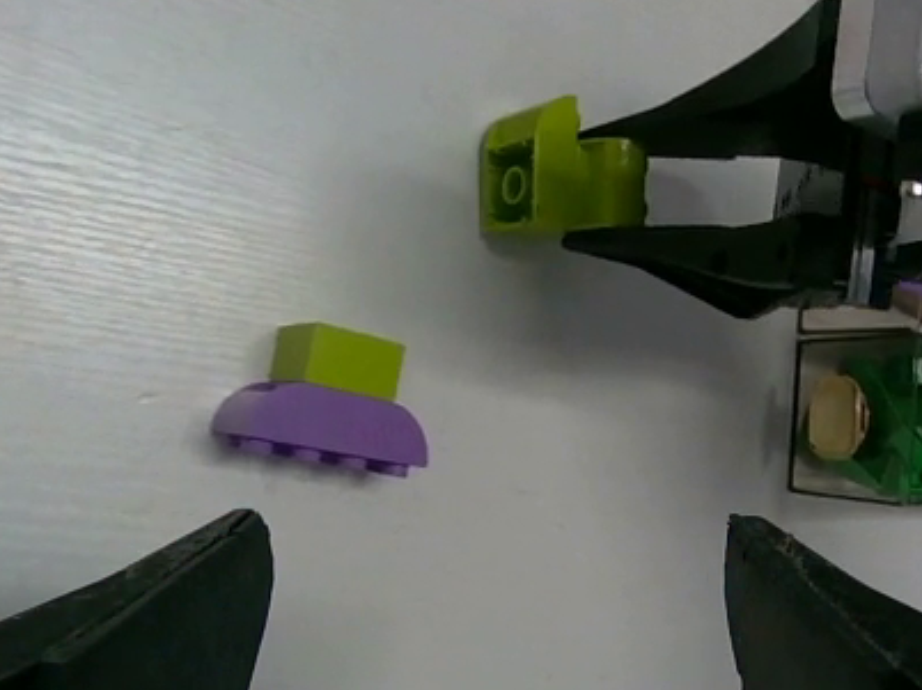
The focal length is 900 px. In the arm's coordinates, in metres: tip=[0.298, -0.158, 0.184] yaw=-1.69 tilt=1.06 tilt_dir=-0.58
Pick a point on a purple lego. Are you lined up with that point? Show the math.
Purple lego: at (301, 422)
Where the gripper would land if lowered straight down: (184, 490)
Offset right in the image ≈ 0.026 m
Offset up in the image ≈ 0.021 m
Image right, in the arm's axes = (cos(yaw), sin(yaw)) = (cos(-1.69), sin(-1.69)) = (-0.119, -0.993)
Image up, in the arm's axes = (-sin(yaw), cos(yaw)) = (0.993, -0.119)
Move = offset right × image right + offset up × image up = 0.026 × (-0.119, -0.993) + 0.021 × (0.993, -0.119) = (0.018, -0.028) m
Target = tip + move = (0.298, -0.158) + (0.018, -0.028) = (0.316, -0.186) m
Length of the move = √(0.018² + (-0.028)²) = 0.033 m
Lined up (within 0.02 m)? 0.033 ≥ 0.02, so no
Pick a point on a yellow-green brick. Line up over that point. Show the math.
Yellow-green brick: at (317, 354)
Where the gripper would land if lowered straight down: (184, 490)
Offset right in the image ≈ 0.030 m
Offset up in the image ≈ 0.042 m
Image right, in the arm's axes = (cos(yaw), sin(yaw)) = (cos(-1.69), sin(-1.69)) = (-0.119, -0.993)
Image up, in the arm's axes = (-sin(yaw), cos(yaw)) = (0.993, -0.119)
Move = offset right × image right + offset up × image up = 0.030 × (-0.119, -0.993) + 0.042 × (0.993, -0.119) = (0.038, -0.035) m
Target = tip + move = (0.298, -0.158) + (0.038, -0.035) = (0.336, -0.193) m
Length of the move = √(0.038² + (-0.035)²) = 0.052 m
Lined up before the move (within 0.02 m)? 0.052 ≥ 0.02, so no
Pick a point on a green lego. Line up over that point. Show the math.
Green lego: at (551, 182)
Where the gripper would land if lowered straight down: (184, 490)
Offset right in the image ≈ 0.114 m
Offset up in the image ≈ 0.108 m
Image right, in the arm's axes = (cos(yaw), sin(yaw)) = (cos(-1.69), sin(-1.69)) = (-0.119, -0.993)
Image up, in the arm's axes = (-sin(yaw), cos(yaw)) = (0.993, -0.119)
Move = offset right × image right + offset up × image up = 0.114 × (-0.119, -0.993) + 0.108 × (0.993, -0.119) = (0.094, -0.126) m
Target = tip + move = (0.298, -0.158) + (0.094, -0.126) = (0.392, -0.284) m
Length of the move = √(0.094² + (-0.126)²) = 0.157 m
Lined up before the move (within 0.02 m)? 0.157 ≥ 0.02, so no
